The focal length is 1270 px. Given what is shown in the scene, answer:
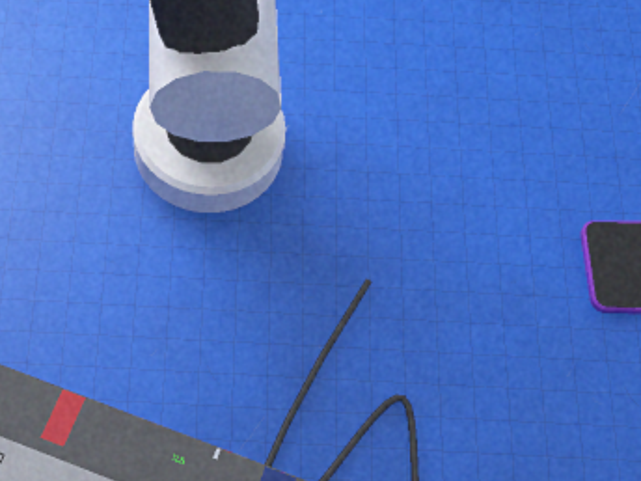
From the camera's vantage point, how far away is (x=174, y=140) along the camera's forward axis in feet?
2.91

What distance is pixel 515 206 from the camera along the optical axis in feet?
3.10

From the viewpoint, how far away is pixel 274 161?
2.960 feet

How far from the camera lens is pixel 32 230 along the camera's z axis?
0.89m

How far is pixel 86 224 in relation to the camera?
89.9 cm

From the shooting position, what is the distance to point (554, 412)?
0.87m

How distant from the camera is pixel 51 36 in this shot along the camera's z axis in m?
0.97

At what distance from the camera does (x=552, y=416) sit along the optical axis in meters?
0.87
